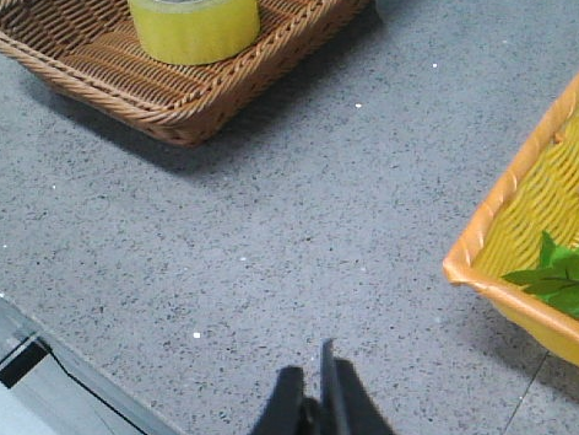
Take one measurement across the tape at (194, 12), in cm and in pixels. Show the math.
True size ≈ 10.6 cm
Edges: (131, 14), (258, 14)
Size in pixels = 258 - 131 = 127 px
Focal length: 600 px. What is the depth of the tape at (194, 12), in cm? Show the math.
Depth = focal length * true size / size in pixels = 600 * 10.6 / 127 = 50.1 cm
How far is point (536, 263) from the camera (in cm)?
35.2
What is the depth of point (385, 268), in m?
0.393
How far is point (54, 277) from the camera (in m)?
0.405
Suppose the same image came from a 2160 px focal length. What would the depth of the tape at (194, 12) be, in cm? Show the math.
Depth = focal length * true size / size in pixels = 2160 * 10.6 / 127 = 180.3 cm
